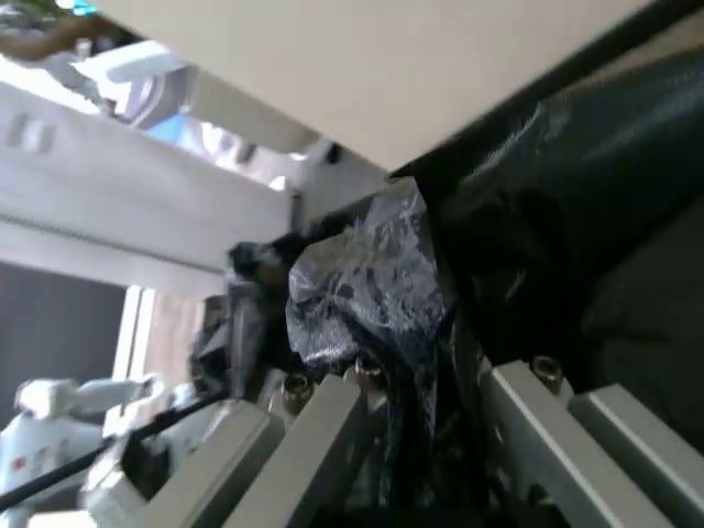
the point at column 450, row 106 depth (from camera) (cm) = 69.5
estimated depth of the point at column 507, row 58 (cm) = 58.9
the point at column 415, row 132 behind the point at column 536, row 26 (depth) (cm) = 24.2
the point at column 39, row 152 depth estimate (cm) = 88.3
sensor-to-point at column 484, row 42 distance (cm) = 56.5
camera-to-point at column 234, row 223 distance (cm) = 123.7
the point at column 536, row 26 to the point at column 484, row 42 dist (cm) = 7.4
